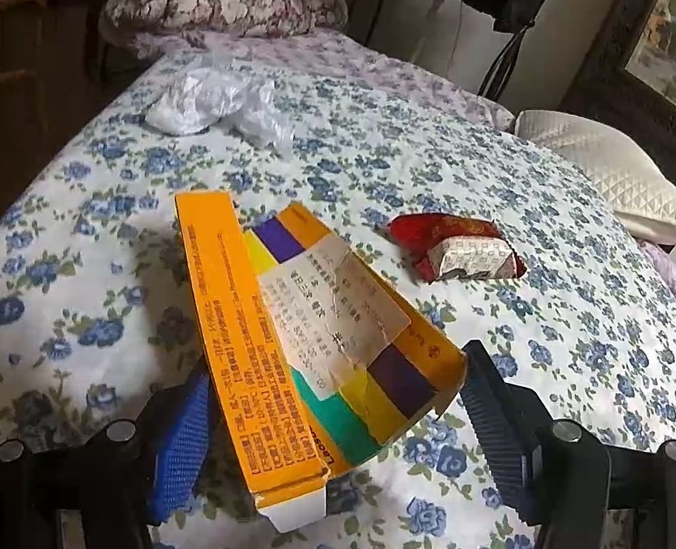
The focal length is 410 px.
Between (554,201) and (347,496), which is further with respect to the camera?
(554,201)

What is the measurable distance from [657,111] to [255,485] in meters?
1.438

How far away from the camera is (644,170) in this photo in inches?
23.44

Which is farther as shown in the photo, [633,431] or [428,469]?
[633,431]

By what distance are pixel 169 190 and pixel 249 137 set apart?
72mm

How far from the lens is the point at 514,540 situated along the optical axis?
114 millimetres

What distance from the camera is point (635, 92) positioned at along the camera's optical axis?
948 millimetres

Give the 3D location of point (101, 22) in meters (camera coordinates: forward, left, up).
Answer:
(1.061, 0.846, 0.865)

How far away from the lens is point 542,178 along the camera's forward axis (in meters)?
0.373

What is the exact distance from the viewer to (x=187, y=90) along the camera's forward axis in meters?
0.221

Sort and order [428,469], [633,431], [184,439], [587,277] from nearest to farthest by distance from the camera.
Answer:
[184,439] < [428,469] < [633,431] < [587,277]

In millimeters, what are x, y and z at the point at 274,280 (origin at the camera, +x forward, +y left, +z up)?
(134, 21, -2)

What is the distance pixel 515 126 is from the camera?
3.290ft

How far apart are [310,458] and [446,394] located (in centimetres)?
3.9

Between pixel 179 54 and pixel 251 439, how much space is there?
0.360 m

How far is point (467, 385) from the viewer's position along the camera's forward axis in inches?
4.05

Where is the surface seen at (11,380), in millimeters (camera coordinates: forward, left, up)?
(100, 108, -37)

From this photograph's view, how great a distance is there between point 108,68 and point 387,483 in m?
1.778

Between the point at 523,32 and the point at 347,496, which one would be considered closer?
the point at 347,496

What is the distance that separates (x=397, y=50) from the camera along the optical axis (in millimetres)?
1564

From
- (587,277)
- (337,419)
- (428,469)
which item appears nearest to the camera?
(337,419)

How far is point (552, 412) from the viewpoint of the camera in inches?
6.33

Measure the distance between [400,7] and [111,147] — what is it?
67.62 inches
